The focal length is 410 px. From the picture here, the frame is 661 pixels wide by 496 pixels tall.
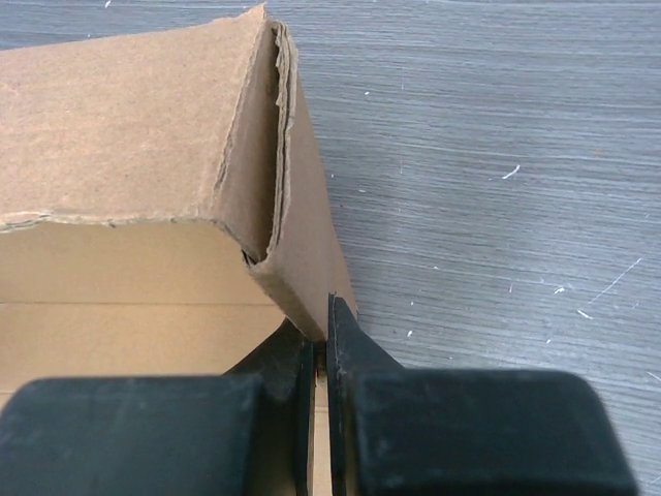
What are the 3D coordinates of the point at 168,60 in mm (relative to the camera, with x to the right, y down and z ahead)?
(-33, -41, 85)

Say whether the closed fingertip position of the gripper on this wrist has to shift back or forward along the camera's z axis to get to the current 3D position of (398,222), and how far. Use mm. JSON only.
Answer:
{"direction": "forward", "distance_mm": 96}

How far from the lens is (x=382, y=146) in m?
0.253

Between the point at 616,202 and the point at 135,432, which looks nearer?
the point at 135,432

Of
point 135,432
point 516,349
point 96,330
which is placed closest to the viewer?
point 135,432

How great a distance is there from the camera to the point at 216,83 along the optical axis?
0.077 metres

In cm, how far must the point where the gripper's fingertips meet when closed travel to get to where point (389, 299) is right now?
10.1

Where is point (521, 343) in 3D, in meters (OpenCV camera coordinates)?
(0.110, 0.051, 0.225)

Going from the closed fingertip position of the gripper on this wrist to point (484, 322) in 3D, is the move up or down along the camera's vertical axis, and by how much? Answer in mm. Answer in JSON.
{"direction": "down", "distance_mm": 22}

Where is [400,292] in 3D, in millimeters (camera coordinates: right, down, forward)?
(45, 24, 241)

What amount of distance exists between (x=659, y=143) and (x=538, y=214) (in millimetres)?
76

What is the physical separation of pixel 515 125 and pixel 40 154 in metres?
0.242

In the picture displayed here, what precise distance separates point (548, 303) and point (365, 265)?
10.5 cm

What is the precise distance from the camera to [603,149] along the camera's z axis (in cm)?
23.0

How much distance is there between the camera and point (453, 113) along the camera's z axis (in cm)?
24.8

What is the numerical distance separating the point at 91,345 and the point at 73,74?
225 millimetres

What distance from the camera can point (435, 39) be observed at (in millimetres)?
256

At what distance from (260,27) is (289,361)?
0.236ft

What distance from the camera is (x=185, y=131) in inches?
2.78

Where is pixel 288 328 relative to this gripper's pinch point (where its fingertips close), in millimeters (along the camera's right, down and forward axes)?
(-7, 2, -42)

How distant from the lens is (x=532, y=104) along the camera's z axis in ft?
0.787

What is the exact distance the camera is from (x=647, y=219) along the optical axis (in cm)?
22.1

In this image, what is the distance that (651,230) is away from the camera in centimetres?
22.0

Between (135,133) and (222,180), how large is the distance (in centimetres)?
2.3

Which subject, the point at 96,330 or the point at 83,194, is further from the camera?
the point at 96,330

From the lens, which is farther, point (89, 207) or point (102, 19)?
point (102, 19)

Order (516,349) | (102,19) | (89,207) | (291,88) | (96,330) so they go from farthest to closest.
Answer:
(102,19)
(96,330)
(516,349)
(291,88)
(89,207)
